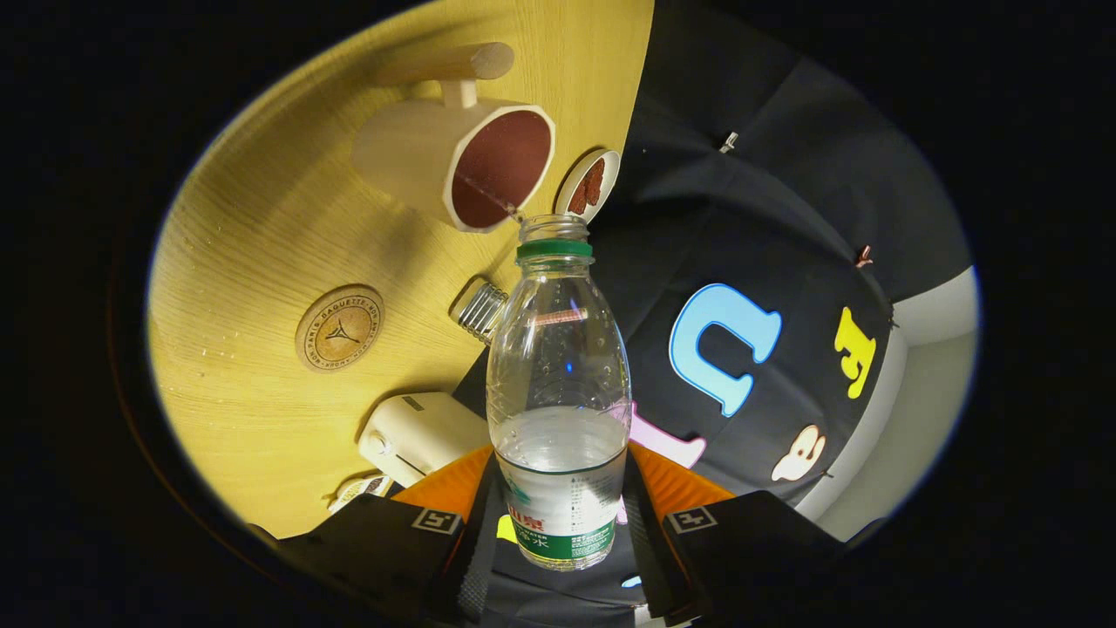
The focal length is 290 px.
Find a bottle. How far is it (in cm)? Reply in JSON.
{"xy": [560, 385], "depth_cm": 9.9}
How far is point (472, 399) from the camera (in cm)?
60.4
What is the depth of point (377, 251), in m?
0.21
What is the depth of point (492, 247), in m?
0.39
